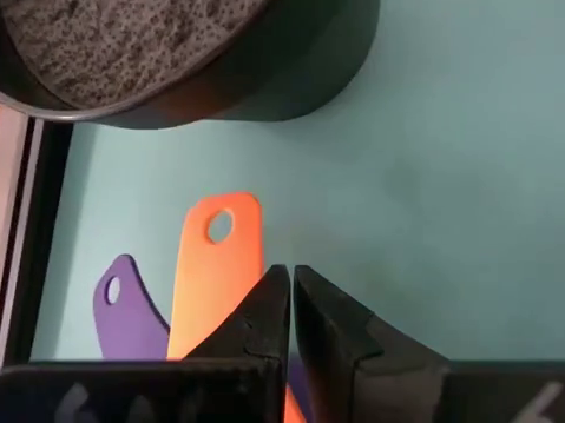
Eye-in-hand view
Operator: Do we move right or left to line up with the orange cup handle at (217, 276)?
Robot: left
Operator: I want to know how far the orange cup handle at (217, 276) is from the camera.
Robot: about 4.6 inches
